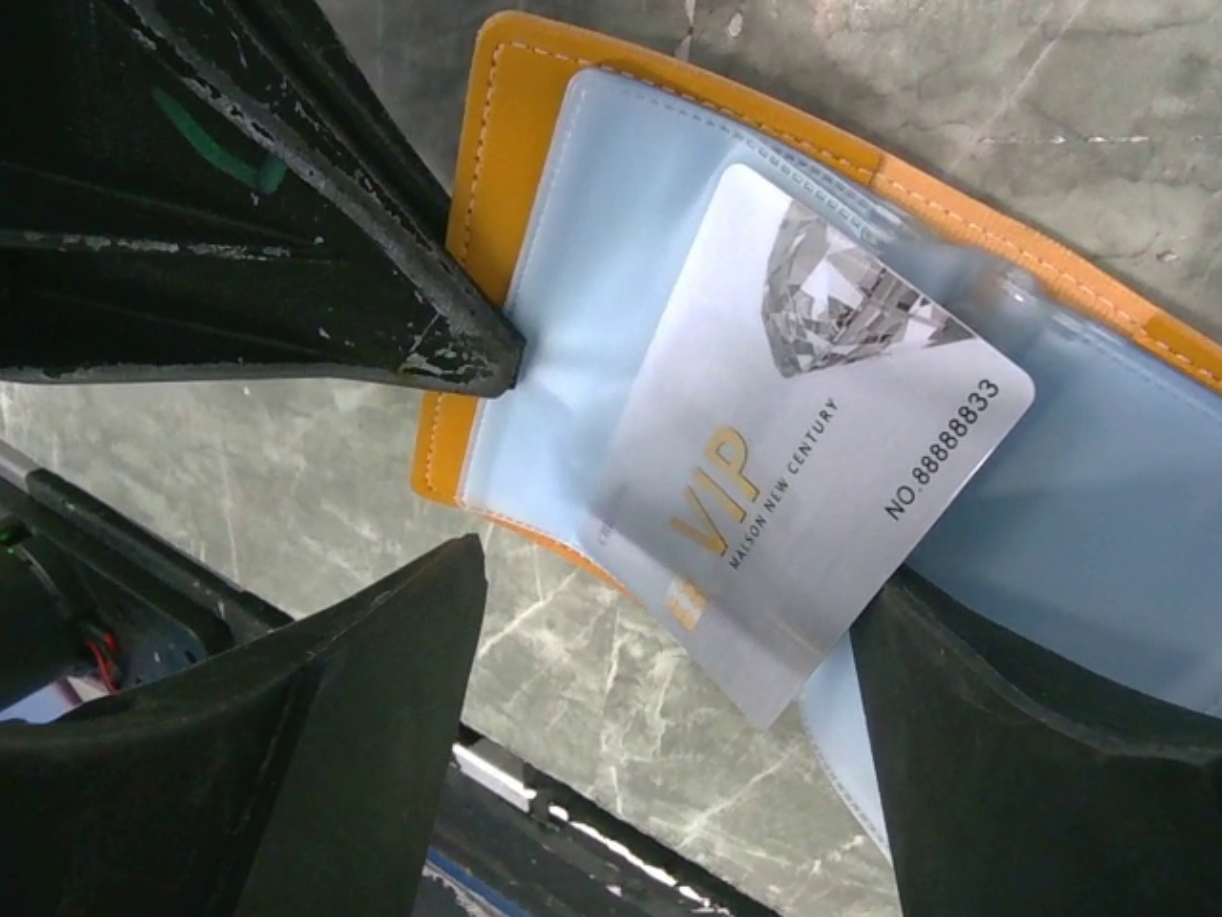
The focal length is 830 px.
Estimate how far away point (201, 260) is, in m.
0.119
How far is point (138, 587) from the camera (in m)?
0.296
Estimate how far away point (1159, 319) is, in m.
0.108
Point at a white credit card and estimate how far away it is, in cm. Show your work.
Pixel: (823, 409)
Edge pixels: (647, 353), (903, 558)
Apparent size = sqrt((903 - 647)^2 + (558 - 353)^2) = 328 px
Real size: about 5.3 cm
Depth = focal length * real size / apparent size = 830 * 5.3 / 328 = 13.4 cm
